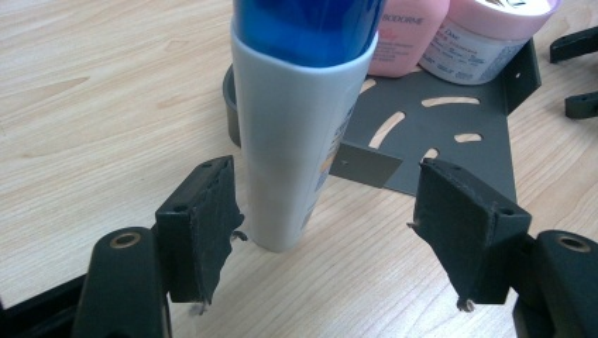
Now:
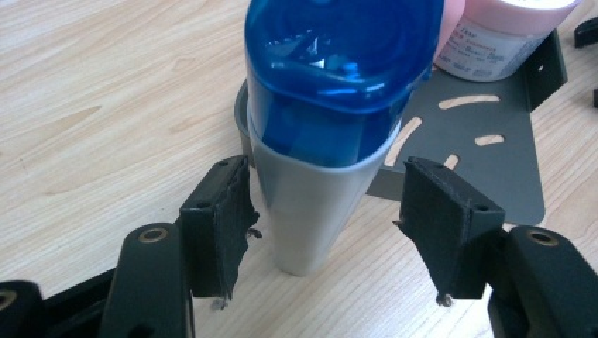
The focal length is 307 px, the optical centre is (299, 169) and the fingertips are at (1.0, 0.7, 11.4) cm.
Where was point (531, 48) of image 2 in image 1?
[509, 54]
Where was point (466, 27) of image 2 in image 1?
[450, 29]
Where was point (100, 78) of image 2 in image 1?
[92, 51]
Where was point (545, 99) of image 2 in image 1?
[521, 102]
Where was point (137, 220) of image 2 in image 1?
[116, 188]
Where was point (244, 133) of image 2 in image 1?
[233, 108]
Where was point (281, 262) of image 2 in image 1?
[258, 238]
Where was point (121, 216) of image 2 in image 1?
[100, 182]
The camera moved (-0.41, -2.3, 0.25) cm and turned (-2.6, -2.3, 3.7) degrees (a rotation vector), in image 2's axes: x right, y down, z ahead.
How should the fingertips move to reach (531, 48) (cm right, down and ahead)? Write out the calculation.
Match in image 1: (509, 54)
Lens distortion: small
Without the rotation = (509, 54) rotated by (2.6, 2.3, -3.7) degrees = (523, 20)
Disparity in y = 20 - 48 = -28 px
Pixels from centre = 20 - 169 = -149 px
Depth = (focal length × move down - pixels from centre × move ahead) / disparity = (307 × (-2.3) - (-149) × 0.25) / (-28) = (-706.1 - (-37.25)) / (-28) = -668.85 / (-28) = 23.9 cm
Right of the camera ≈ 18.3 cm
Down from the camera ≈ -9.5 cm
Offset = (right, down, depth) - fingertips = (18.3, -9.5, 23.9) - (1.0, 0.7, 11.4) = (17.3, -10.2, 12.5) cm
Between the fingers? no
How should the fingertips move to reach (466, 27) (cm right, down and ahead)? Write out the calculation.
Match in image 1: (450, 29)
Lens distortion: small
Without the rotation = (450, 29) rotated by (2.6, 2.3, -3.7) degrees = (459, -2)
Disparity in y = -2 - 27 = -29 px
Pixels from centre = -2 - 169 = -171 px
Depth = (focal length × move down - pixels from centre × move ahead) / disparity = (307 × (-2.3) - (-171) × 0.25) / (-29) = (-706.1 - (-42.75)) / (-29) = -663.35 / (-29) = 22.9 cm
Right of the camera ≈ 12.6 cm
Down from the camera ≈ -10.7 cm
Offset = (right, down, depth) - fingertips = (12.6, -10.7, 22.9) - (1.0, 0.7, 11.4) = (11.6, -11.4, 11.5) cm
Between the fingers? no
